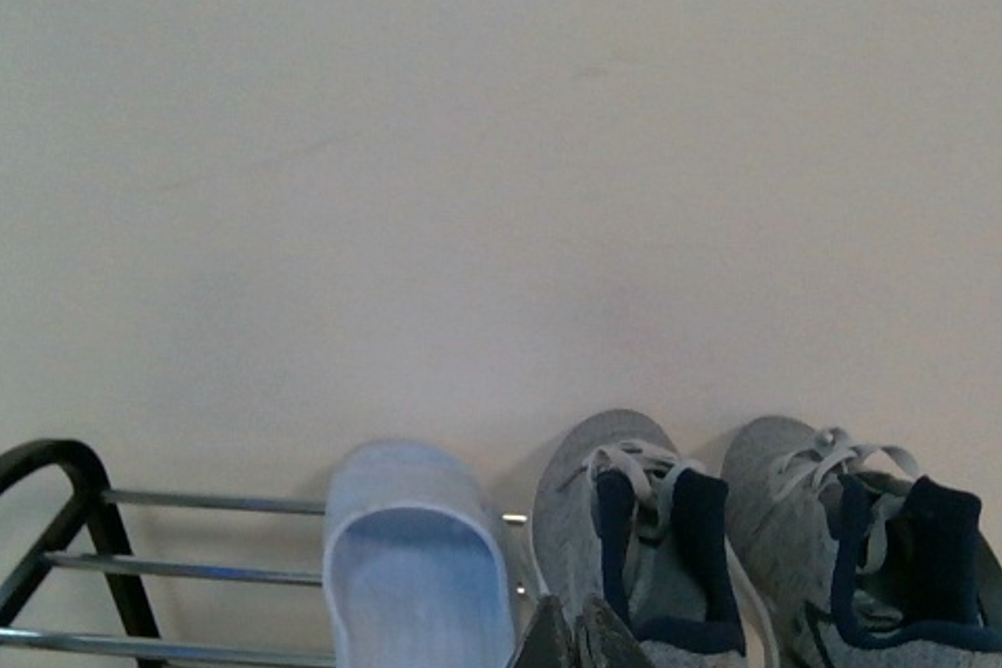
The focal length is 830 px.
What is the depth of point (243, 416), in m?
0.525
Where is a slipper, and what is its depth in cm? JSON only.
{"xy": [414, 564], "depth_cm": 44.1}
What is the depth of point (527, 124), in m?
0.426
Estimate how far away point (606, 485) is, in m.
0.359
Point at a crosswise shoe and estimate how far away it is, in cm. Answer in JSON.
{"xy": [850, 558], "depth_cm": 31.7}
